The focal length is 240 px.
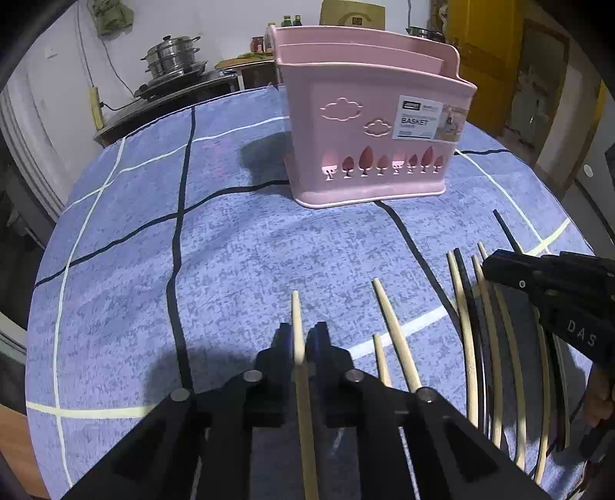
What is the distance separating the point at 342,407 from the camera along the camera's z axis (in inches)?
2.66

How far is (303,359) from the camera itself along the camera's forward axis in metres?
0.12

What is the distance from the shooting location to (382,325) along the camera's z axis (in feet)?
0.41

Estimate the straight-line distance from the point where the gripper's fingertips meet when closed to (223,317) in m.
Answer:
0.05

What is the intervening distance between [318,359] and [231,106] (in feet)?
1.38

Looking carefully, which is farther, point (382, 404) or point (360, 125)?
point (360, 125)

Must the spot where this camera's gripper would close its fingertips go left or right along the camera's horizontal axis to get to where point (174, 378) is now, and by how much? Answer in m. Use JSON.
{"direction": "left", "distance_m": 0.075}

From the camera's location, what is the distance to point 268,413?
65 mm

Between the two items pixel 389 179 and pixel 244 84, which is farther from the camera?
pixel 244 84

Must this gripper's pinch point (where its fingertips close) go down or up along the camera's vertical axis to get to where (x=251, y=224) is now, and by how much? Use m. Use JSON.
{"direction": "up", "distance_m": 0.067}

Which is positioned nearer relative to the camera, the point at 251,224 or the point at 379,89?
the point at 379,89

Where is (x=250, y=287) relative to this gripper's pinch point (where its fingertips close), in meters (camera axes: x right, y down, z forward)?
(-0.033, -0.024, 0.010)

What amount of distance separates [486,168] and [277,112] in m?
0.30

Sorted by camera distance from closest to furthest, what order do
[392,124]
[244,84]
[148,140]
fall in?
[392,124], [148,140], [244,84]

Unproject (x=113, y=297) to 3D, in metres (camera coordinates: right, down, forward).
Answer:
(-0.150, 0.023, 0.139)

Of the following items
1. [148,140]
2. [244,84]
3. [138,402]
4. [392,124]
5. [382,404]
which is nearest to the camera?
[382,404]

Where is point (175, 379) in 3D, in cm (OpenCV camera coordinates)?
(-7.4, 6.3, 11.0)

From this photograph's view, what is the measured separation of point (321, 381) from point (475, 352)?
10.3 cm

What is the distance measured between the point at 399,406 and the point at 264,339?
0.08 m

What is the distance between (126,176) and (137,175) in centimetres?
3.1

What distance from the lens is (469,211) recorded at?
17.1 centimetres

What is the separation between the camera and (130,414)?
0.10 metres

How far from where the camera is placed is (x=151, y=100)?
675 millimetres

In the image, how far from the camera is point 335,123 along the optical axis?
12.6 centimetres

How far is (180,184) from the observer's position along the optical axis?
20.8 centimetres

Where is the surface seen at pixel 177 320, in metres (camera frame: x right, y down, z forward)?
(-0.079, 0.032, 0.129)

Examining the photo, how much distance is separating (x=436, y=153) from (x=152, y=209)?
260mm
